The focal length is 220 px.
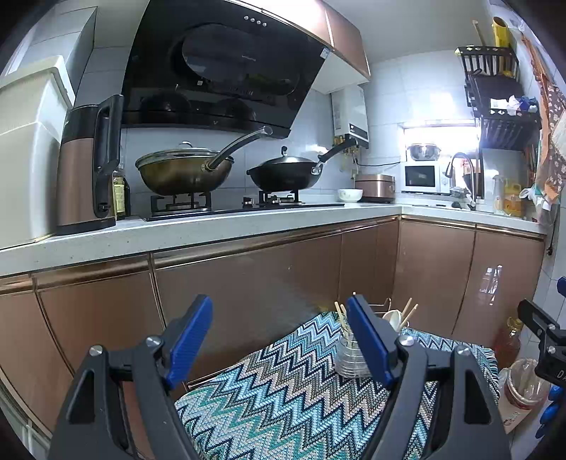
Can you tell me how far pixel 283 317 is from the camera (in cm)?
57.1

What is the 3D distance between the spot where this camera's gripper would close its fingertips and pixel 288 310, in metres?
0.478

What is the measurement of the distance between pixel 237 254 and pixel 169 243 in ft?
0.483

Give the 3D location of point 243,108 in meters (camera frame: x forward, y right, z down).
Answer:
(0.877, -0.170, -0.605)

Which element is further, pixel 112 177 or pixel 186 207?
pixel 186 207

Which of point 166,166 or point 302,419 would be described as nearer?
point 302,419

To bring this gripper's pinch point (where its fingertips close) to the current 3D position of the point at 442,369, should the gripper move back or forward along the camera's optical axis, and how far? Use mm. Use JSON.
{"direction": "back", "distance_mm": 73}

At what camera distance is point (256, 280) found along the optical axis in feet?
1.614

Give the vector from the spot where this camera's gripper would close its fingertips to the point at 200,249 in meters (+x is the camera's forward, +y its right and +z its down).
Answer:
(0.266, -0.152, -0.012)

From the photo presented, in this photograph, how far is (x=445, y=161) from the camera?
3.783ft

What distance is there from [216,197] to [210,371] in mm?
777

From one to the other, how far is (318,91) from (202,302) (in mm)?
1690

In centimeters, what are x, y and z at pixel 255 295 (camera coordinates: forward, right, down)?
(49.8, -5.7, 13.5)

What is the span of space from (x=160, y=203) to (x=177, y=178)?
131 millimetres

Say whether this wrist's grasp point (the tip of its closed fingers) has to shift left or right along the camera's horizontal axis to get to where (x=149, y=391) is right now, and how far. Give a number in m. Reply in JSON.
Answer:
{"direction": "left", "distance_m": 0.044}

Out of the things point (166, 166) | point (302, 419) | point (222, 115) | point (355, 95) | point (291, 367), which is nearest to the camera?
point (302, 419)

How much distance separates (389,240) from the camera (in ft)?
3.263

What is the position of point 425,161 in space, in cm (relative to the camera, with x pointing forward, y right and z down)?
(129.2, 109.6, -57.9)

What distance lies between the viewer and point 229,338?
46.3cm

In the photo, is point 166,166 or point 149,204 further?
point 149,204

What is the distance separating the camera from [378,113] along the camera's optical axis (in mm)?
1516

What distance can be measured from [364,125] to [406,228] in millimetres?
963

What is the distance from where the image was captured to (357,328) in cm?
10.4

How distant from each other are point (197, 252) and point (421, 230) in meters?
1.086

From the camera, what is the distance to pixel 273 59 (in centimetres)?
68.7

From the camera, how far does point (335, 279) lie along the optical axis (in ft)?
2.330

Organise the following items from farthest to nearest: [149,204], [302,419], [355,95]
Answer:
[355,95] → [149,204] → [302,419]
